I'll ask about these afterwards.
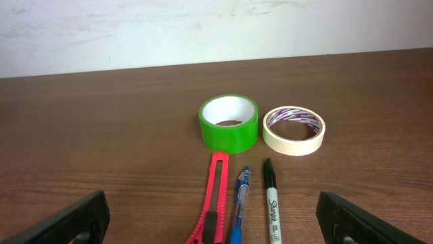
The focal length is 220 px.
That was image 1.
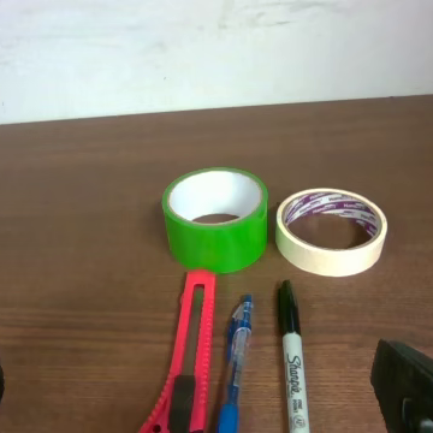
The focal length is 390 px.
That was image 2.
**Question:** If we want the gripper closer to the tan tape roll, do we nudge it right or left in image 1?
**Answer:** Right.

